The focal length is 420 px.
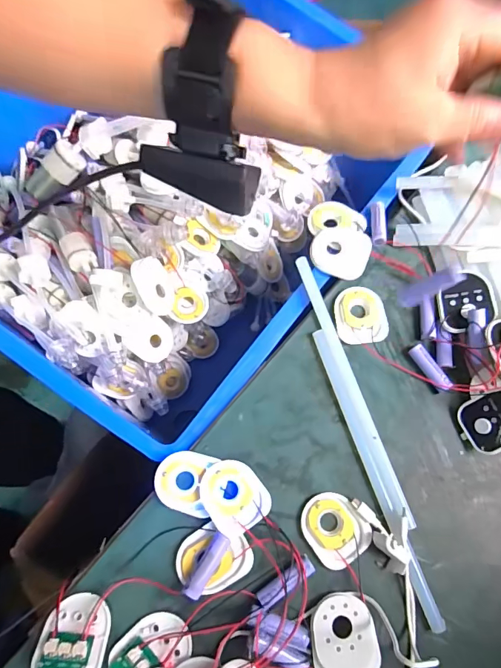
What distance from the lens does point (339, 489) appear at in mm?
348

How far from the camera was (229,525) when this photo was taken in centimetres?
32.1

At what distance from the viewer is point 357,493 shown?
349 mm

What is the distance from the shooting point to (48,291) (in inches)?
17.51

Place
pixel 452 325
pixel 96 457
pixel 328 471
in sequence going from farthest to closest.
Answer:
pixel 96 457 > pixel 452 325 > pixel 328 471

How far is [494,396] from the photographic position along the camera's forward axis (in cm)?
34.7

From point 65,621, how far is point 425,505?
301 millimetres

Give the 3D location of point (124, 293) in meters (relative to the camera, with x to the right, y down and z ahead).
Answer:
(-0.127, -0.038, 0.452)

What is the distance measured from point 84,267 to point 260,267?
9.02 inches

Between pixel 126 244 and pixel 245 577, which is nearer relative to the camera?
pixel 245 577

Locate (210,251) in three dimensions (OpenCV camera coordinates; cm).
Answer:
(-4.4, -9.1, 51.6)

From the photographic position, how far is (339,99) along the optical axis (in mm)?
223

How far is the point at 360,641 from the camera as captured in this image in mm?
285

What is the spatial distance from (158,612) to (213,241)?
0.385 m

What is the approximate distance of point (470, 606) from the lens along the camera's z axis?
317 millimetres

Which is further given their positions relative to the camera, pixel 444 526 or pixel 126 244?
pixel 126 244

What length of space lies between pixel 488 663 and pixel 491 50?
41.5 centimetres

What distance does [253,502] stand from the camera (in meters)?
0.335

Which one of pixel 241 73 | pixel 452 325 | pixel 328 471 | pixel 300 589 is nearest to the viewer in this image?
pixel 241 73

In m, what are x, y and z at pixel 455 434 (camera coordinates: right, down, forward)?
(0.190, 0.095, 0.371)

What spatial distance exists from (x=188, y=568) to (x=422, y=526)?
199 millimetres

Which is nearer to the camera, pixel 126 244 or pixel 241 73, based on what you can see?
pixel 241 73

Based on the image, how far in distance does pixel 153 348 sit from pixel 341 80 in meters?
0.334
